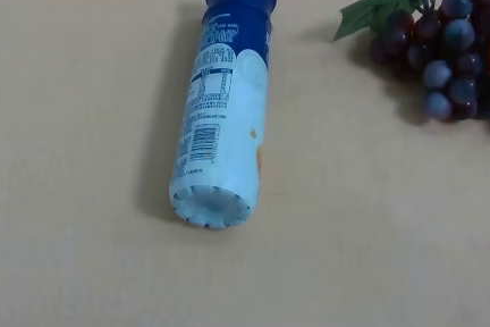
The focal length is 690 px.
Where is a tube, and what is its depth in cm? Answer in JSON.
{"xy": [221, 122], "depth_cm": 38.6}
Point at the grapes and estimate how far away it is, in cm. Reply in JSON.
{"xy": [482, 45], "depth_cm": 43.1}
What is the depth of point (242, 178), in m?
0.374
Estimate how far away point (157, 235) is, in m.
0.401
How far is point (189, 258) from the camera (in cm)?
39.4
